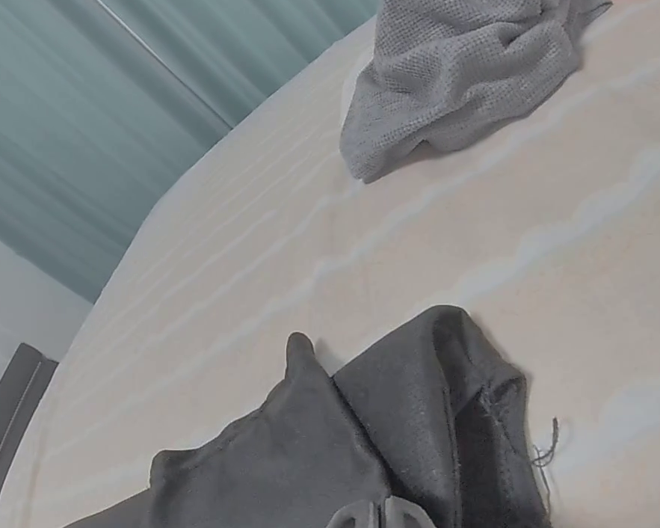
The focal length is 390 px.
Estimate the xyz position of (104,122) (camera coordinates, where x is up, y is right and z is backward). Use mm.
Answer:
(648, -1018, -1595)

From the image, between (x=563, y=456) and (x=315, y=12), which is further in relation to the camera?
(x=315, y=12)

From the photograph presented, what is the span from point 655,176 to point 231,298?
0.30 meters

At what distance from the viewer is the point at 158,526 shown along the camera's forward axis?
0.17 m

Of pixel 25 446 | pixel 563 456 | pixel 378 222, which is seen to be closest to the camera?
pixel 563 456

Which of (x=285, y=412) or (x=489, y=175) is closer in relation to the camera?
(x=285, y=412)

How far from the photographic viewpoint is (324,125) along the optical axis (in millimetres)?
454

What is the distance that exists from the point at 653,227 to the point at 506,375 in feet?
0.26

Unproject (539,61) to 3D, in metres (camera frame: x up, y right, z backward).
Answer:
(0.123, 0.120, -0.197)

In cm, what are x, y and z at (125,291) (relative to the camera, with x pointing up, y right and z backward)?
(-4.7, -40.3, -71.9)

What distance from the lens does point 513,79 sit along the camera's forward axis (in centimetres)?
19.8

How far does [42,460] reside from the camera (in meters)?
0.49

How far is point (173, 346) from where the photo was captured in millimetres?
350

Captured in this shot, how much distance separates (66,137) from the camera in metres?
1.65

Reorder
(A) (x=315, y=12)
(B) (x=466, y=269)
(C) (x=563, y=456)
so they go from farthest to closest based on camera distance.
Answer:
(A) (x=315, y=12)
(B) (x=466, y=269)
(C) (x=563, y=456)

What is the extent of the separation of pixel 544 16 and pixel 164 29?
5.120ft

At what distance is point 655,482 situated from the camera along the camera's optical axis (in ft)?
0.23

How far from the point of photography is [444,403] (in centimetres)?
10.7

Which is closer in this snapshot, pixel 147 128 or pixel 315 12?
pixel 315 12

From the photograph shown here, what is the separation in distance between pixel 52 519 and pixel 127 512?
24.9cm

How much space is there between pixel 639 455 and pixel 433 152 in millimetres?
212

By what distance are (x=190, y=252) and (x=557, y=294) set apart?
0.47 m

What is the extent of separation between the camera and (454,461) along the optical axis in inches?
3.75
